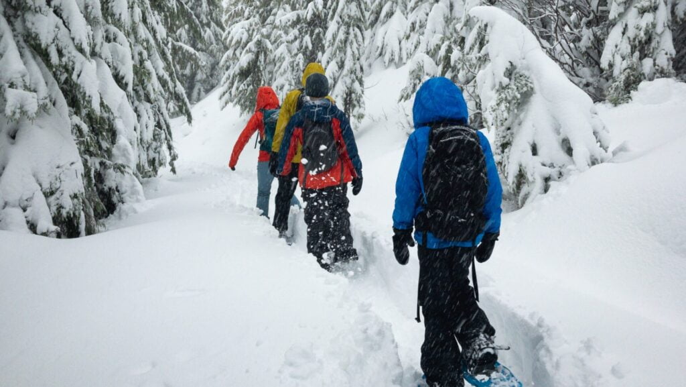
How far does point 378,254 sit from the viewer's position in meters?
5.09

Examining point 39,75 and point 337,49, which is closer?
point 39,75

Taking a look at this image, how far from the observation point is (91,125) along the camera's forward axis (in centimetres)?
594

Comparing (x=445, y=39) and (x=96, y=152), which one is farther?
(x=445, y=39)

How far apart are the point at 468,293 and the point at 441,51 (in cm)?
848

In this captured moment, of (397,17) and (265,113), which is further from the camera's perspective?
(397,17)

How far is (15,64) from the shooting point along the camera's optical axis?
12.8 feet

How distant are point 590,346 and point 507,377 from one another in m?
0.66

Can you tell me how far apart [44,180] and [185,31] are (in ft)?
58.5

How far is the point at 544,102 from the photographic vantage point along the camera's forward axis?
5453 millimetres

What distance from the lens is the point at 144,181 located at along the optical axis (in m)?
9.41

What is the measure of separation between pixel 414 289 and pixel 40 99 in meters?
4.82

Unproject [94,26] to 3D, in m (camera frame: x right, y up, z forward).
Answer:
(-3.44, 2.31, 5.07)

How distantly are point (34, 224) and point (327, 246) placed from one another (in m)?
3.35

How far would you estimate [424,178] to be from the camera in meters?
2.55

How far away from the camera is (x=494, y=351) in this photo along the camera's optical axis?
2551mm

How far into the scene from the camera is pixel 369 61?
2170 centimetres

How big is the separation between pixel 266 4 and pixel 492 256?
18.3m

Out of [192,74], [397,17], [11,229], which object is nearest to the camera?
[11,229]

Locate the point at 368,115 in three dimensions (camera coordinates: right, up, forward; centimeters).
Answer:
(122, 369, 1742)

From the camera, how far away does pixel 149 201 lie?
25.4 feet

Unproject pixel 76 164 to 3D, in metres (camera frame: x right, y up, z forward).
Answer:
(-3.24, 0.35, 4.47)

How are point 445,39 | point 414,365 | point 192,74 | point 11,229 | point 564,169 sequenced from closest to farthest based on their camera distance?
point 414,365, point 11,229, point 564,169, point 445,39, point 192,74
